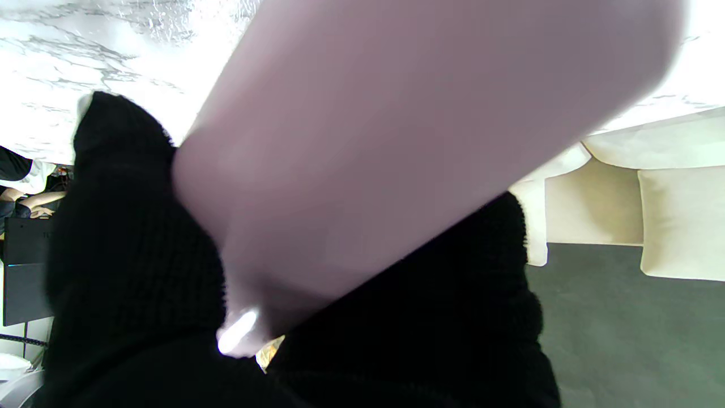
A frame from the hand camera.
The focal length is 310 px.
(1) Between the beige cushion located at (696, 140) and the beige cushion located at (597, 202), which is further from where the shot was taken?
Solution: The beige cushion located at (597, 202) is further.
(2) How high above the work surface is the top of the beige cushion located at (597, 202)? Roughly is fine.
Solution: It reaches 4 inches.
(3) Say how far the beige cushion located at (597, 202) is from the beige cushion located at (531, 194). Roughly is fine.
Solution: Straight line: 4 inches.
